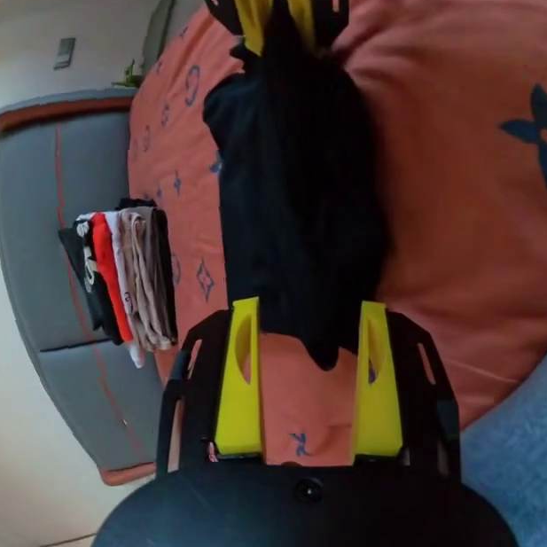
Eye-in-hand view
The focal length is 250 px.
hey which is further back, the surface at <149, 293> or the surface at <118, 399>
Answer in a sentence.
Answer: Of the pair the surface at <149, 293> and the surface at <118, 399>, the one farther out is the surface at <118, 399>.
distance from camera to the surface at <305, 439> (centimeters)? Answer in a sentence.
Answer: The camera is separated from the surface at <305, 439> by 27.9 cm.
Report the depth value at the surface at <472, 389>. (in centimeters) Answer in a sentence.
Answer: The image puts the surface at <472, 389> at a depth of 11.8 cm.
